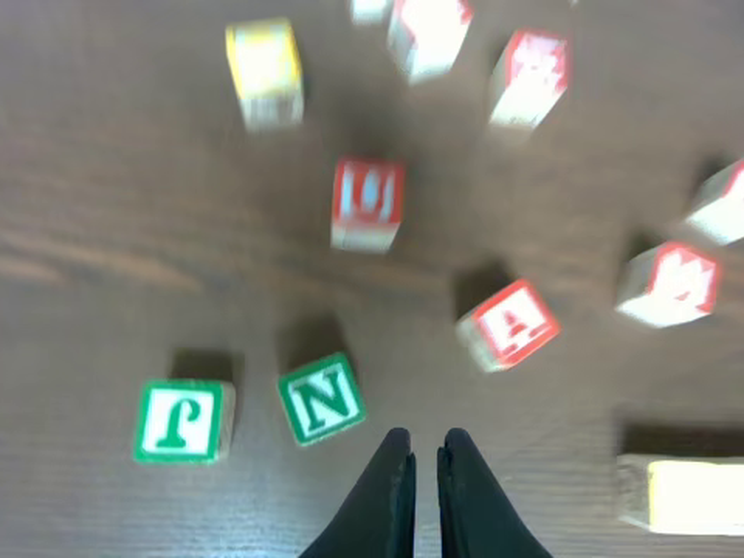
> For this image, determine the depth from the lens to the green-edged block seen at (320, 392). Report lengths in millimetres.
About 204 millimetres.
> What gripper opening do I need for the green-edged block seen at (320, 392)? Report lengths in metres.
About 0.029 metres.
